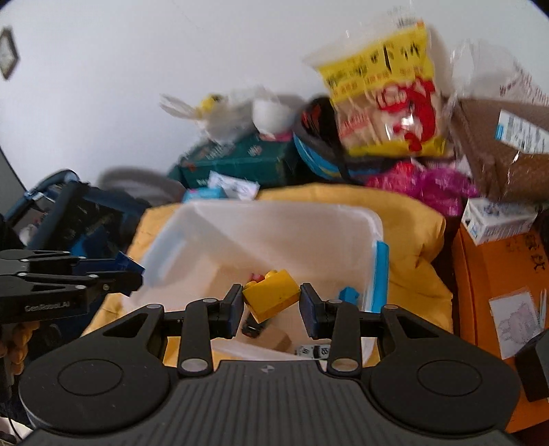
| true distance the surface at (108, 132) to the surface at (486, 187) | 107.7 centimeters |
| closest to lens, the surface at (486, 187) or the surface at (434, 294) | the surface at (486, 187) |
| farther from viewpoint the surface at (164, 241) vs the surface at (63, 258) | the surface at (164, 241) |
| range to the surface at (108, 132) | 76.7 centimeters |
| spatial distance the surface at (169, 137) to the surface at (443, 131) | 75.9 centimeters |
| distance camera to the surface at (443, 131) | 31.8 centimeters |
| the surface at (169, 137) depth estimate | 74.7 centimeters |
